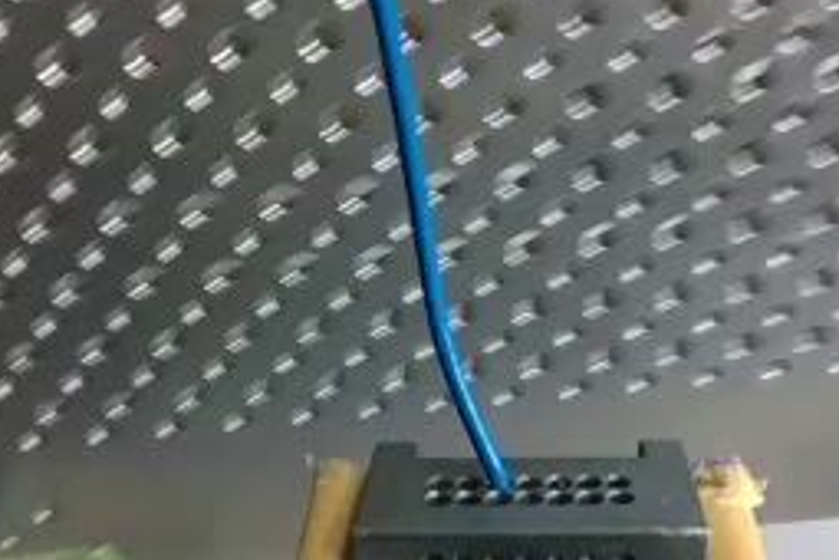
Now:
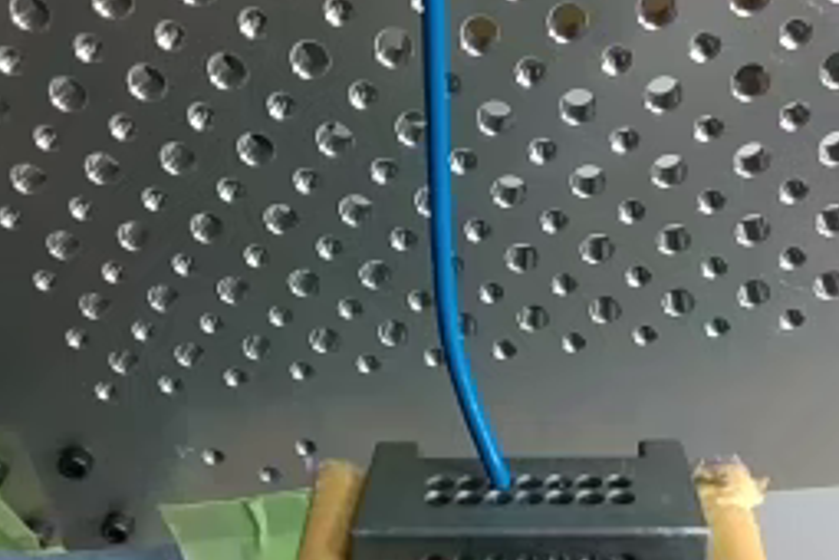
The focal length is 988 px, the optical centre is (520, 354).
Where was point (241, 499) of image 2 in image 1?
out of view
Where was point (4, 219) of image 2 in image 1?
out of view
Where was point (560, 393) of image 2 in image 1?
[304, 460]
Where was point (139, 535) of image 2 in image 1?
out of view
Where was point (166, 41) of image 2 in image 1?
out of view
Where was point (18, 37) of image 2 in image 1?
out of view
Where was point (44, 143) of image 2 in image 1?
out of view
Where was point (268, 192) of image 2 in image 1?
out of view
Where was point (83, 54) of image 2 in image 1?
out of view
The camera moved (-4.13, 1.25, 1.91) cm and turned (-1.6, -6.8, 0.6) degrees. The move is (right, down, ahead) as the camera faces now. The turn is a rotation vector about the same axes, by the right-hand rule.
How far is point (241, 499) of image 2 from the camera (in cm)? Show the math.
In image 1: out of view, so can't triangulate
Depth by eye ~ 32.1 cm
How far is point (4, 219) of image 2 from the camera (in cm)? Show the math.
In image 1: out of view, so can't triangulate
Depth by eye ~ 25.9 cm
